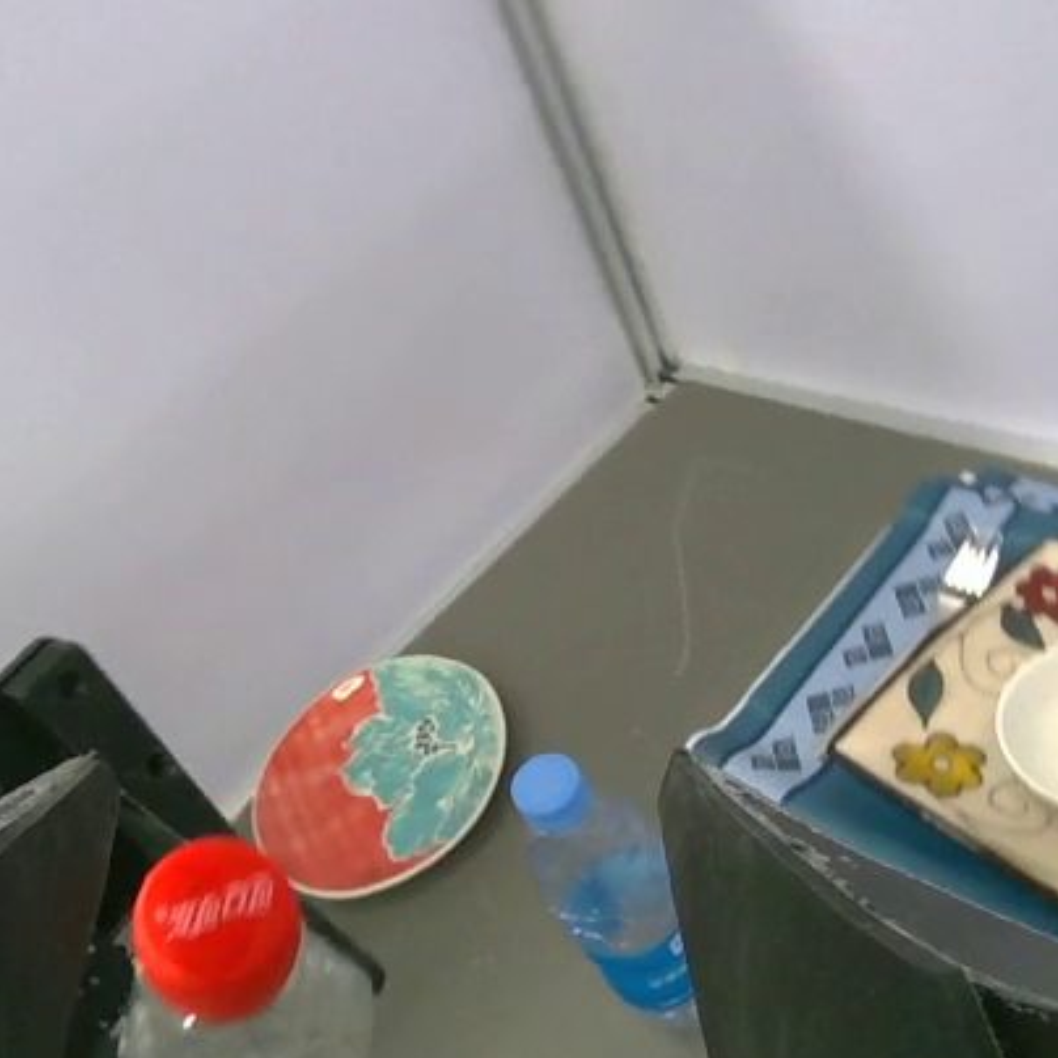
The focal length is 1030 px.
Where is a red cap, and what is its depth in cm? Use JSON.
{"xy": [218, 917], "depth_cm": 18.0}
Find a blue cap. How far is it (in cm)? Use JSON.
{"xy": [551, 786], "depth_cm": 45.5}
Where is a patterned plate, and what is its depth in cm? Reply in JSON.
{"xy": [381, 773], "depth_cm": 80.5}
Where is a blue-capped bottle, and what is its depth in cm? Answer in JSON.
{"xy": [598, 852], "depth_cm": 47.3}
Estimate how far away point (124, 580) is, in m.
0.814
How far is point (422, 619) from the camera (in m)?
0.936
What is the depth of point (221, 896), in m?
0.181
